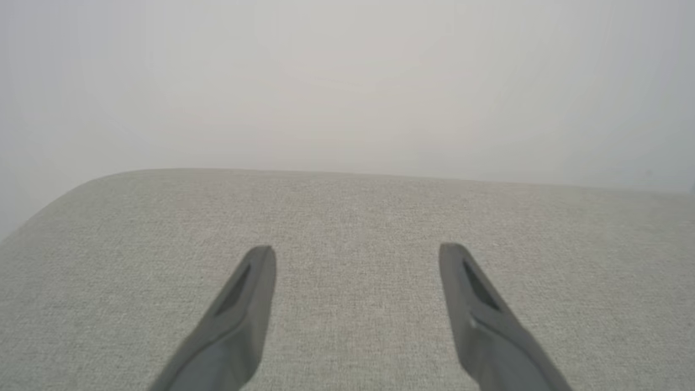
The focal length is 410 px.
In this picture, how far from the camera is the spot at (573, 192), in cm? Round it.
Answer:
49 cm
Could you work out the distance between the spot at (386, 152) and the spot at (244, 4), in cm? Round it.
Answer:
32 cm
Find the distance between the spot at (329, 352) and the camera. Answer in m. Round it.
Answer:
0.26 m
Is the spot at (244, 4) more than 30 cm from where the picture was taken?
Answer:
yes
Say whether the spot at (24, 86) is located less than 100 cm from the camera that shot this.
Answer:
yes
